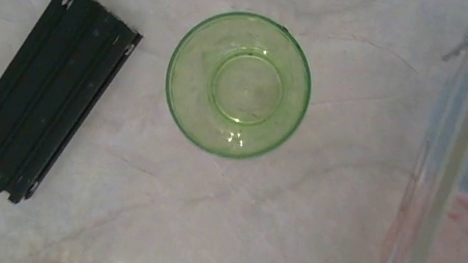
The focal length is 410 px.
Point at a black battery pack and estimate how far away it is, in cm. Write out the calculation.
Position in the image: (46, 92)
Edge pixels: (7, 68), (83, 121)
Apparent size = sqrt((83 - 7)^2 + (121 - 68)^2) = 93 px
Physical size ≈ 6.1 cm
Distance = focal length * physical size / apparent size = 410 * 6.1 / 93 = 26.9 cm
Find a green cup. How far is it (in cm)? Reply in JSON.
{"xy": [237, 85], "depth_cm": 28.1}
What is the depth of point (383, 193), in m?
0.28
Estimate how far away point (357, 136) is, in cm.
27.5
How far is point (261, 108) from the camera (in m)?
0.28
